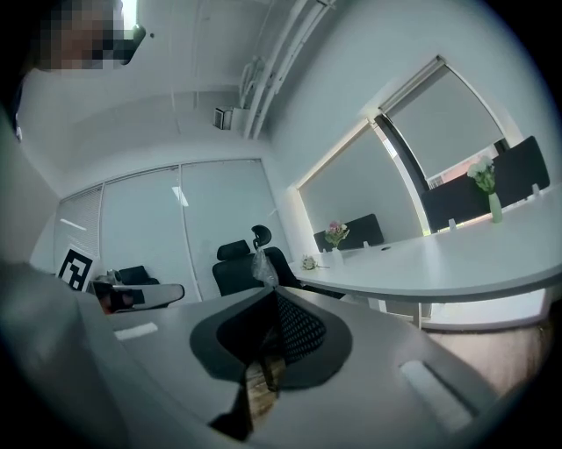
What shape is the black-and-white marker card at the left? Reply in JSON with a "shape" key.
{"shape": "square"}
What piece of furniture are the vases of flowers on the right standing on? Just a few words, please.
A long white table
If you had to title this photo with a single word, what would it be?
Office
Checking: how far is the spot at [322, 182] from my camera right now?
4.8 ft
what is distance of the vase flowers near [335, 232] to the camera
2.6 ft
